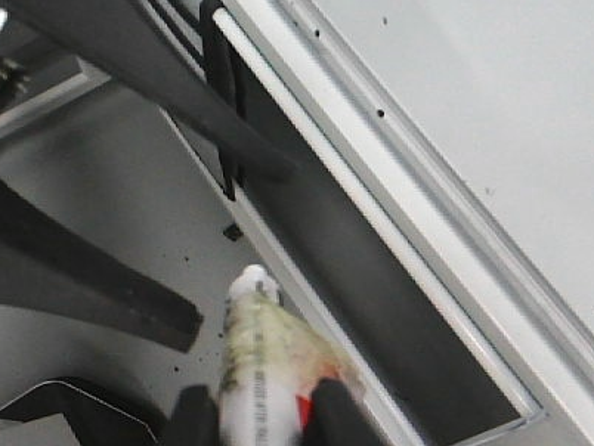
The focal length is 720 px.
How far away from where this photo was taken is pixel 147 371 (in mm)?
1114

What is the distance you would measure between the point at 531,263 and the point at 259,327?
0.16 metres

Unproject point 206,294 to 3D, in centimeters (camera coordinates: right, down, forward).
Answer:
(-14.7, 11.6, 116.1)

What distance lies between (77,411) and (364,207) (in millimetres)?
714

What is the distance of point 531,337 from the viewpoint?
31.3cm

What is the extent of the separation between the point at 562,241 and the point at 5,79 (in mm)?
183

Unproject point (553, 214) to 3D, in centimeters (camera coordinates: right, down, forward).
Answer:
(8.6, -0.3, 24.9)

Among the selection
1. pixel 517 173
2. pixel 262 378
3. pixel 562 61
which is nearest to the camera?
pixel 262 378

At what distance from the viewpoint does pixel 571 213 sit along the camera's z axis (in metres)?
0.24

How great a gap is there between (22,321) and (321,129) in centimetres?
87.4

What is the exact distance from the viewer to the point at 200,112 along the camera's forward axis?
0.527 ft

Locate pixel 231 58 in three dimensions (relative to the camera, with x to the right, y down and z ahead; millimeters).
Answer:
(-47, -117, 515)

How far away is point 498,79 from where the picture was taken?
0.776 ft

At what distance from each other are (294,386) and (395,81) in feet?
0.64

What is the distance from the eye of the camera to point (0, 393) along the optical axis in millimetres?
1093

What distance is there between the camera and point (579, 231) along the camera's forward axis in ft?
0.79

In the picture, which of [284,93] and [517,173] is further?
[284,93]

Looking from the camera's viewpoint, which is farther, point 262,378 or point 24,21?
point 24,21

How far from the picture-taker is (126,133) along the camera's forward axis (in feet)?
4.14

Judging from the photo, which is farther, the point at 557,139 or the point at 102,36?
the point at 557,139

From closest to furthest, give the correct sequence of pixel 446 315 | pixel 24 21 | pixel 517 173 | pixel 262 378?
pixel 262 378 → pixel 24 21 → pixel 517 173 → pixel 446 315

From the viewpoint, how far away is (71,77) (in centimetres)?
121.7

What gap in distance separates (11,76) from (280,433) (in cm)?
13.2
